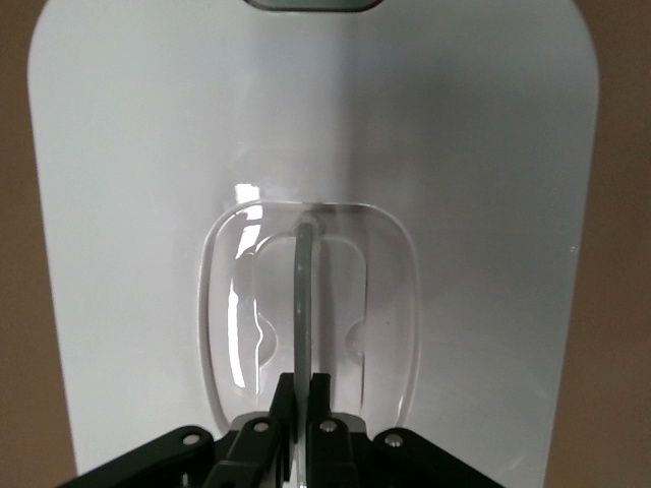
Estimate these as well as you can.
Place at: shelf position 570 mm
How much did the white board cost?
Can't tell from the photo.
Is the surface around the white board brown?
Yes, it is brown.
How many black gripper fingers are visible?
Two
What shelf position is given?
570 mm
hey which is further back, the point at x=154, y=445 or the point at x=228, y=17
That's the point at x=228, y=17.
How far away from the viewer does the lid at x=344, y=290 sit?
The depth is 21.6 centimeters.
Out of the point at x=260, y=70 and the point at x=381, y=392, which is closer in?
That would be the point at x=260, y=70.
